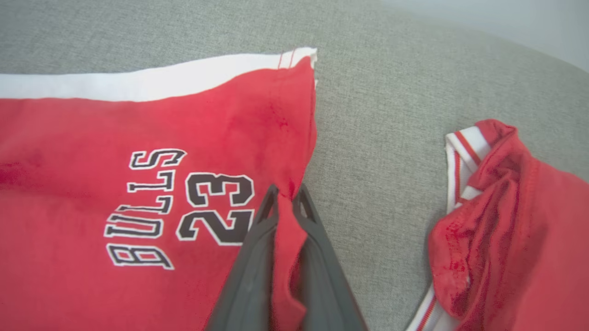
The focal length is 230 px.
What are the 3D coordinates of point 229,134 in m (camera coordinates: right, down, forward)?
(-0.037, -0.029, 0.130)

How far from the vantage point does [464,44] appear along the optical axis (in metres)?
0.191

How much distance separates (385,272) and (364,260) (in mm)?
15

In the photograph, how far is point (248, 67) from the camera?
0.154 metres

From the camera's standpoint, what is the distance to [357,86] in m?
0.163

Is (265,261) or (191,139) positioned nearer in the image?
(265,261)

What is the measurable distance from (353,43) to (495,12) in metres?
0.273

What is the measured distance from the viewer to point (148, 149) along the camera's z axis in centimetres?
12.4

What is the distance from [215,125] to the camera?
13.3 cm

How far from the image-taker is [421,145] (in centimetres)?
15.7

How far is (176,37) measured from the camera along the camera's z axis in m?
0.156

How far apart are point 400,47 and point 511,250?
16.1 centimetres

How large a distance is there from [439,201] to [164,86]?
198mm

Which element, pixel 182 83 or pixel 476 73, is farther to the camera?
pixel 476 73

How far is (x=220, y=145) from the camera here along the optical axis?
0.421ft

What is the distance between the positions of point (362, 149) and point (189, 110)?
113mm

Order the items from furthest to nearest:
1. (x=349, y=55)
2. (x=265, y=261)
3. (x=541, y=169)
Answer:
(x=349, y=55)
(x=541, y=169)
(x=265, y=261)

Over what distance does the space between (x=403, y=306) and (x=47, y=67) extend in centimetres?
27.7

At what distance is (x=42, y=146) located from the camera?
0.381ft

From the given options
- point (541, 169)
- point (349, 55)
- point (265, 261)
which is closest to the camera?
point (265, 261)

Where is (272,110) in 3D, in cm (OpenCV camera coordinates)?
(-1.3, -4.1, 12.6)

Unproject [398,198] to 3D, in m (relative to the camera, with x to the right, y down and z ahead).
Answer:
(0.068, 0.010, 0.146)

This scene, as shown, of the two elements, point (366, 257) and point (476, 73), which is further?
point (476, 73)
